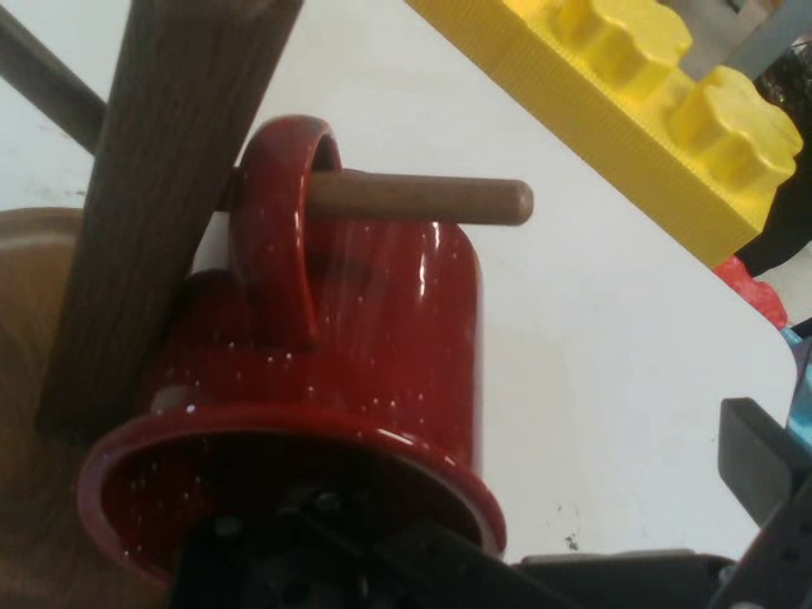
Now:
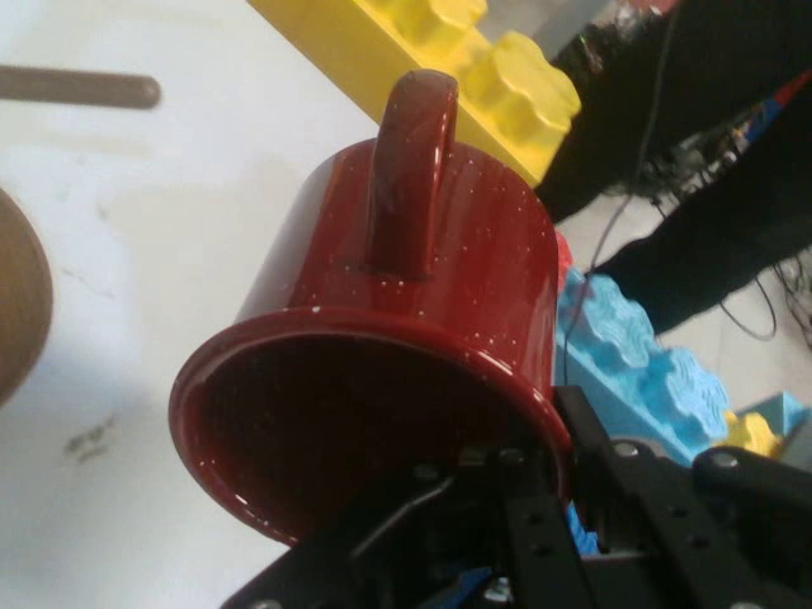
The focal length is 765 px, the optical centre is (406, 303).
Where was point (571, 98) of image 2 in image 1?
[792, 136]
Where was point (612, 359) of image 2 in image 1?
out of view
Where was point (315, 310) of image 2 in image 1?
moved
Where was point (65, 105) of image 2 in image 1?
hidden
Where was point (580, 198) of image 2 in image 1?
[789, 246]
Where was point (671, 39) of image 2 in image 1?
out of view
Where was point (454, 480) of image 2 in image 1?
moved
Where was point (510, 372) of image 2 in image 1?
moved
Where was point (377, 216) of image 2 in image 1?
moved
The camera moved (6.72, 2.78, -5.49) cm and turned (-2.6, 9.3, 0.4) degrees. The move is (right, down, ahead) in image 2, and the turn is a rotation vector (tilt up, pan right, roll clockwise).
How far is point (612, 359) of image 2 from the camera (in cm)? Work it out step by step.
In image 1: out of view, so can't triangulate
Estimated depth ≈ 85.5 cm
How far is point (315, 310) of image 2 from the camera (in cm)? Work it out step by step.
In image 1: it moved, so can't triangulate
Estimated depth ≈ 13.4 cm
